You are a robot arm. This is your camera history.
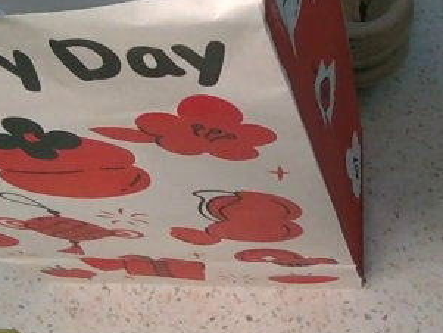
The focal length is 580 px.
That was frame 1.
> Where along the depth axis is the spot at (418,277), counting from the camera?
332mm.
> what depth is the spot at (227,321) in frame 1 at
355mm.
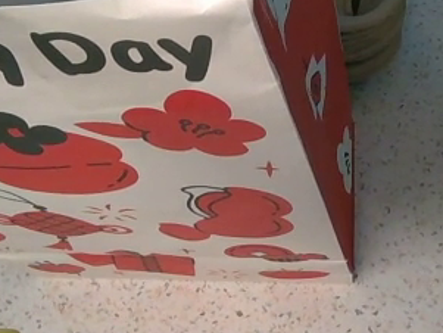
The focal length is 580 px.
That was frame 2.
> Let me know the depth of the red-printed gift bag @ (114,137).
179mm.
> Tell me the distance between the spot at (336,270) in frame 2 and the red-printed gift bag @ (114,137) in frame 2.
173mm.
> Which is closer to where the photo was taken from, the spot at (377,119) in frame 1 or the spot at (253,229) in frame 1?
The spot at (253,229) in frame 1.
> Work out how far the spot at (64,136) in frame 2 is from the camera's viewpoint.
183mm.
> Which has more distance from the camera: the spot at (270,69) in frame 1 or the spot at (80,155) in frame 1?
The spot at (80,155) in frame 1.
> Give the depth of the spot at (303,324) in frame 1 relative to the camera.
341mm.
